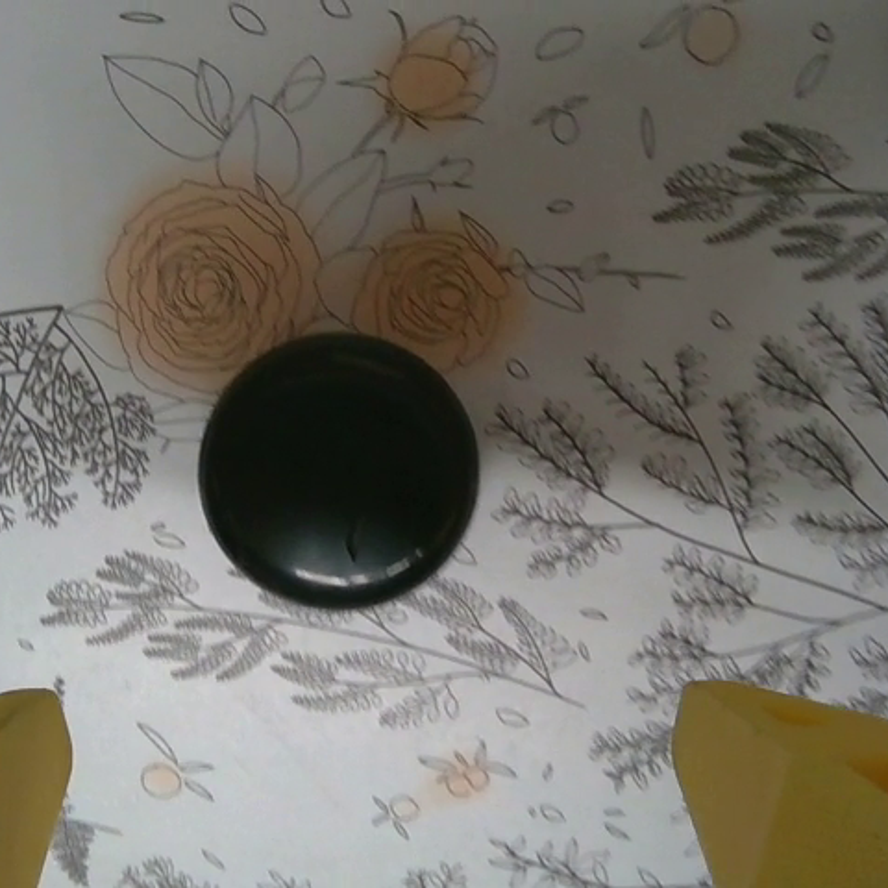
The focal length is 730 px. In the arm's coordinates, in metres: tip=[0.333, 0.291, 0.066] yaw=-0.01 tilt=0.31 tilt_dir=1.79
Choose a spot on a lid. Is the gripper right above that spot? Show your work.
Lid: at (339, 448)
Spot straight below the gripper: (382, 620)
Gap right in the image ≈ -0.006 m
Gap up in the image ≈ 0.031 m
Image right, in the arm's axes = (cos(yaw), sin(yaw)) = (cos(-0.01), sin(-0.01)) = (1.000, -0.010)
Image up, in the arm's axes = (-sin(yaw), cos(yaw)) = (0.010, 1.000)
Move = gap right × image right + gap up × image up = -0.006 × (1.000, -0.010) + 0.031 × (0.010, 1.000) = (-0.006, 0.031) m
Goal = tip + move = (0.333, 0.291) + (-0.006, 0.031) = (0.327, 0.322) m
Length of the move = √((-0.006)² + 0.031²) = 0.032 m
Lined up (within 0.02 m)? 0.032 ≥ 0.02, so no
